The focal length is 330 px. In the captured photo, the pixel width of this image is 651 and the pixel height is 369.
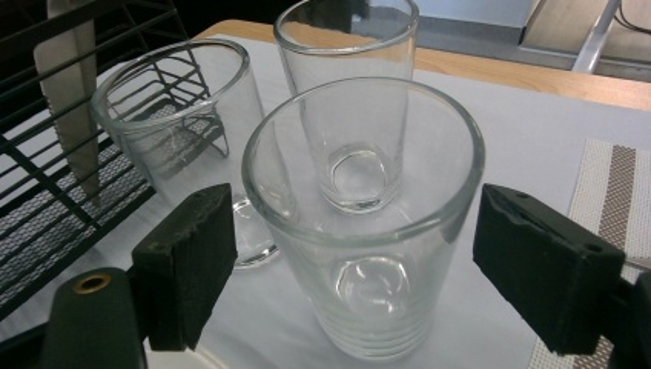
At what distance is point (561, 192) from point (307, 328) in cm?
16.5

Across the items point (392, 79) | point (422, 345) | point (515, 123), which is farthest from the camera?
point (515, 123)

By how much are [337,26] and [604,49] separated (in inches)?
66.78

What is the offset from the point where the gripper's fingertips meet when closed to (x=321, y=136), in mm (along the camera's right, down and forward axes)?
(-10, -27, 20)

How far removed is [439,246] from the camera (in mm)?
83

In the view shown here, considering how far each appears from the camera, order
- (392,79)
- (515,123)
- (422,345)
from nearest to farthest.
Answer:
(392,79)
(422,345)
(515,123)

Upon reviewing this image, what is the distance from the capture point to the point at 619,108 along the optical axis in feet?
0.77

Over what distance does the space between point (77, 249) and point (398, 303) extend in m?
0.18

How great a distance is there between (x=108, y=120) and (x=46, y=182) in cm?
7.6

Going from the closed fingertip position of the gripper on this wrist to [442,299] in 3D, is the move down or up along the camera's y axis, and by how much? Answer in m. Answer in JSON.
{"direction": "down", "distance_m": 0.049}

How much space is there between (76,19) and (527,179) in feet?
0.83

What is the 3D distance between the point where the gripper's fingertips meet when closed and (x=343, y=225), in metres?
0.09

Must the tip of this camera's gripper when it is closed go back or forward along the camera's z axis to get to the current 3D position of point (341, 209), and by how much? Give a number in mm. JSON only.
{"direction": "forward", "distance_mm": 89}

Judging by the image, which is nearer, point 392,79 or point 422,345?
point 392,79

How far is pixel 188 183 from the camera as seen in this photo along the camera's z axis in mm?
133

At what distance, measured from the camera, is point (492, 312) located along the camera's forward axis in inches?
6.20

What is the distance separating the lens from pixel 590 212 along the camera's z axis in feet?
0.60

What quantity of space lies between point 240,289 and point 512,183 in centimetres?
17.4

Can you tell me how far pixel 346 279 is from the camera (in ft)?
0.28

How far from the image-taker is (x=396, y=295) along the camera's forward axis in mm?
96

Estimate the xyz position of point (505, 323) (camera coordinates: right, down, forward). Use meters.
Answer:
(0.085, 0.065, 0.154)

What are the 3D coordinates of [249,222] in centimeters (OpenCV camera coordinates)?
(-3.6, 1.8, 16.1)

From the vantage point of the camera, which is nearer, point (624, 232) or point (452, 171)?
point (452, 171)

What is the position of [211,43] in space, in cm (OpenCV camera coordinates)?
(-5.1, -6.3, 15.0)

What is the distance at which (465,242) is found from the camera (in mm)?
184

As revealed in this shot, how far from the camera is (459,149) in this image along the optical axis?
9.1 centimetres

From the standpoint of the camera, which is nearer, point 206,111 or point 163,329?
point 163,329
